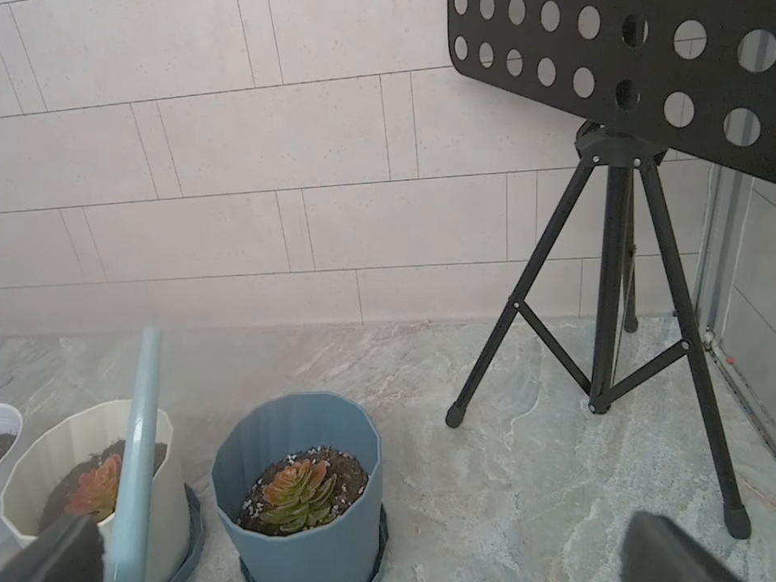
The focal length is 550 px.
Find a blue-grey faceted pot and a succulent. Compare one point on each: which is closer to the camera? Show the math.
Blue-grey faceted pot: at (309, 569), depth ≈ 40.5 cm
Succulent: at (297, 494), depth ≈ 45.3 cm
Comparison: 40.5 < 45.3
Closer to the camera: blue-grey faceted pot
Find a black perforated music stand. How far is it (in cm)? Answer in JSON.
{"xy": [715, 17], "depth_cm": 33.1}
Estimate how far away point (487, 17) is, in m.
0.53
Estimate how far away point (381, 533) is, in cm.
50.7
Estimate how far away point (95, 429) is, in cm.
51.9
